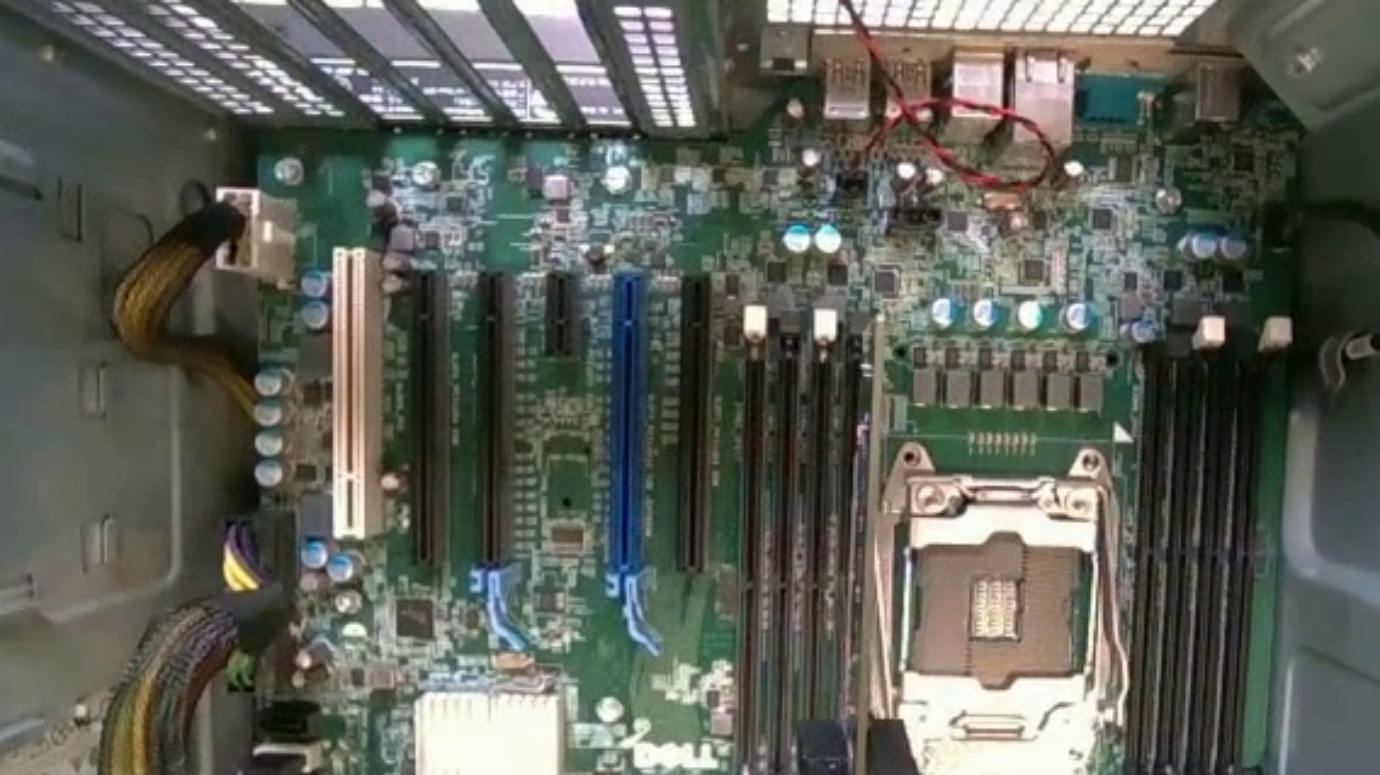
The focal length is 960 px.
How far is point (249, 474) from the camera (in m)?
0.295
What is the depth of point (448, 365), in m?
0.292
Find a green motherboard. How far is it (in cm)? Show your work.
Position in the image: (666, 363)
Endpoints: (297, 522), (1282, 463)
Size in pixels = sqrt((1282 - 297)**2 + (522 - 463)**2) = 987 px
Actual size ~ 30.6 cm
Depth = focal length * actual size / size in pixels = 960 * 30.6 / 987 = 29.8 cm
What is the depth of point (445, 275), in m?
0.289
